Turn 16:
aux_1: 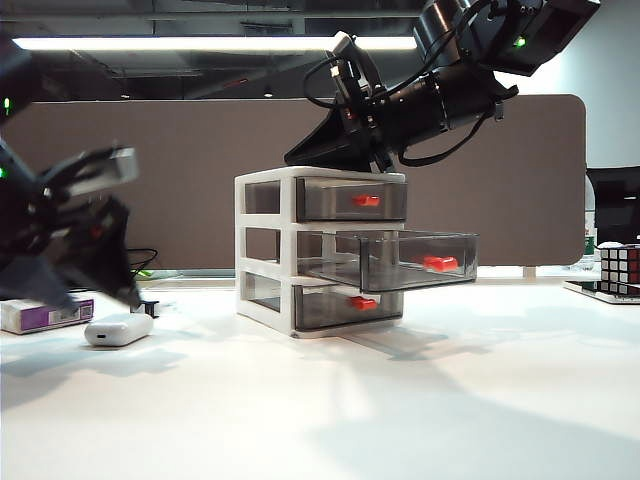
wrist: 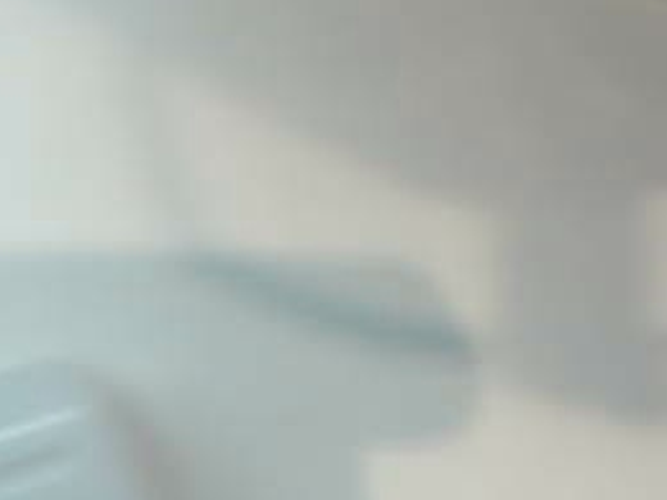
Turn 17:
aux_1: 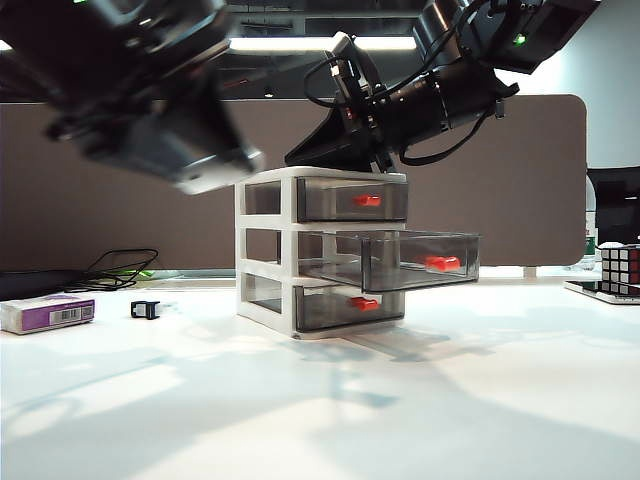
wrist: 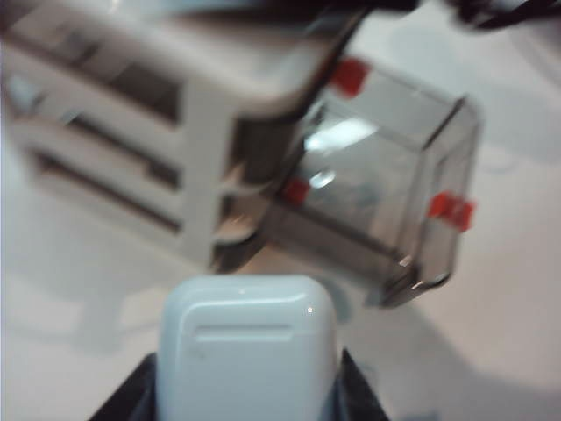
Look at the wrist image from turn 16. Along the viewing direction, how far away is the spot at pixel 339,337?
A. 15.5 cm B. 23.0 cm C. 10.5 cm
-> A.
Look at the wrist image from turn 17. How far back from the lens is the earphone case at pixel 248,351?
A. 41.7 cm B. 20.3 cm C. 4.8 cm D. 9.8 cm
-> D.
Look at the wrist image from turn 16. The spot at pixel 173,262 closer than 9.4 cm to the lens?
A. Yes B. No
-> B.
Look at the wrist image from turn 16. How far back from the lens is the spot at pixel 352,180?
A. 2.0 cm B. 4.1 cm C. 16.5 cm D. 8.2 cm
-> C.
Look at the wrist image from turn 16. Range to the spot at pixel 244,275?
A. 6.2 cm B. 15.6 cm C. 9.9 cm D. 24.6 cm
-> B.
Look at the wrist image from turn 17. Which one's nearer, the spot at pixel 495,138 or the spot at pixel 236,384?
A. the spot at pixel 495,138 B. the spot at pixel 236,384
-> B.
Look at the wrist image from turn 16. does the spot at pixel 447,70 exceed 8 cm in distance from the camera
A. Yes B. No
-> A.
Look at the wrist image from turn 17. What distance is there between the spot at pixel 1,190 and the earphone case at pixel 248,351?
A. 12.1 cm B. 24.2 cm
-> B.
